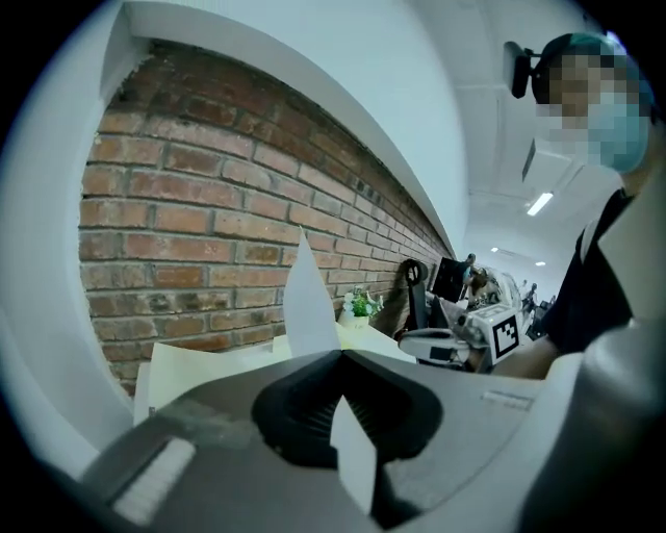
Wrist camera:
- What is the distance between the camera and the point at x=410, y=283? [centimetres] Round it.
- 86 centimeters.
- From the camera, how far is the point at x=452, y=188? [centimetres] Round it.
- 108 centimeters.
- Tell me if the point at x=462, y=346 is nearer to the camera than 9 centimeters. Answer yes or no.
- No.
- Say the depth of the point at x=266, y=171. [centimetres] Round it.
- 31 centimeters.
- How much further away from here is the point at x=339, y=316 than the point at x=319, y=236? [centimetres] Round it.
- 15 centimeters.
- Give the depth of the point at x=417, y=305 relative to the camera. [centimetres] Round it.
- 84 centimeters.
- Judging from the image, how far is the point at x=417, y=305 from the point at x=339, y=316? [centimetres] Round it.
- 51 centimeters.
